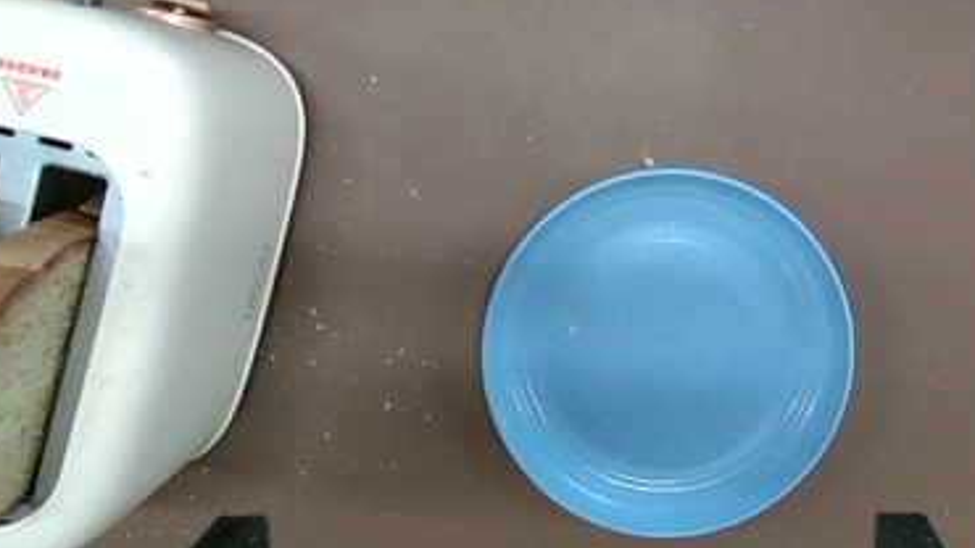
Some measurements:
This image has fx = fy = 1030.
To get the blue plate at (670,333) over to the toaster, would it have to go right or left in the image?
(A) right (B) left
(B)
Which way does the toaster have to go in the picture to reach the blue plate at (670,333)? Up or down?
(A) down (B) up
(A)
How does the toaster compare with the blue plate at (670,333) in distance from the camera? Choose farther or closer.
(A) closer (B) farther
(A)
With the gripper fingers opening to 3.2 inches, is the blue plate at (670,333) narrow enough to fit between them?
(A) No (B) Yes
(A)
